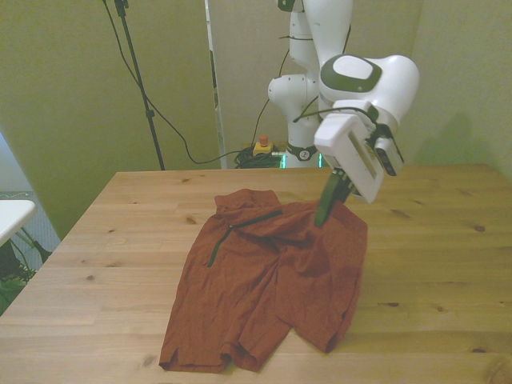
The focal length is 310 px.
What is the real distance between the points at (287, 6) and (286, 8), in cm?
0.9
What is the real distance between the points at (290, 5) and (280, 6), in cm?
2.9
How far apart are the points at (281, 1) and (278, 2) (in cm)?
1.6
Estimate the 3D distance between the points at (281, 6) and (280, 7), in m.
0.006
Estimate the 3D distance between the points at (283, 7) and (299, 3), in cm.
4.4
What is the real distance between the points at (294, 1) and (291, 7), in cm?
2.5
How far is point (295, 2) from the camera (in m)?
0.80
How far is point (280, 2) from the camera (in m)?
0.81
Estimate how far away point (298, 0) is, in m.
0.80
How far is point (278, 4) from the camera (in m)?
0.82
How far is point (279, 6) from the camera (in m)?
0.83
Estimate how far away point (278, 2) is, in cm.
81.3
